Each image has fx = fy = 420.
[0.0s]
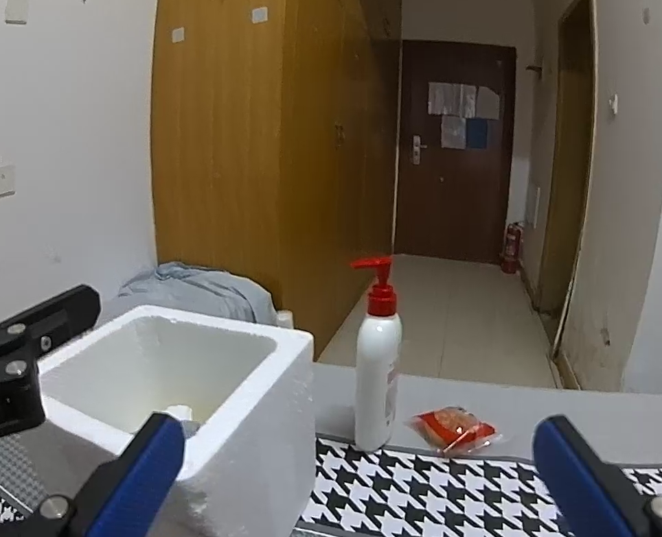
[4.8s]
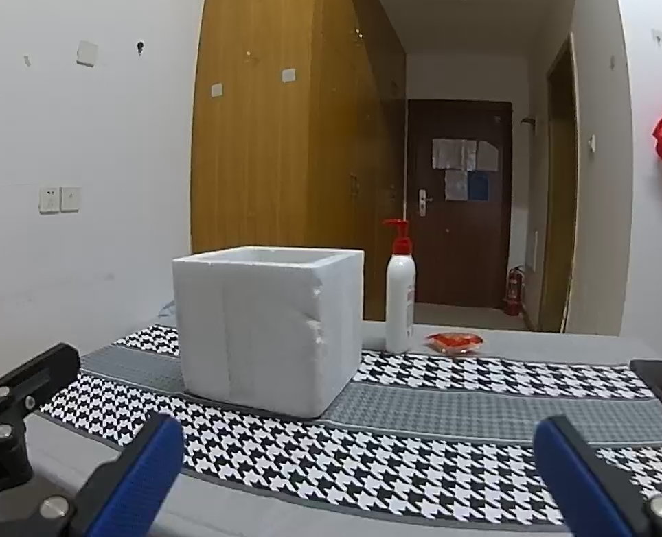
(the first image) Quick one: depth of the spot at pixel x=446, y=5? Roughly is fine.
11 feet
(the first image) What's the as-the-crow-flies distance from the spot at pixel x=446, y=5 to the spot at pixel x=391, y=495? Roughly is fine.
13 feet
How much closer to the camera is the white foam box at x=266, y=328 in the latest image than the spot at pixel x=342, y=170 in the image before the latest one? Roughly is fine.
6 feet
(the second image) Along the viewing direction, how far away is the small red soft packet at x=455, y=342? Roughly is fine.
2 feet
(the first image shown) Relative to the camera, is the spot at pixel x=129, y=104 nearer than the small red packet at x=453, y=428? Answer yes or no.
no
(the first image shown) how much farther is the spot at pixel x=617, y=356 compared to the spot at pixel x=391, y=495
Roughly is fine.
3 feet
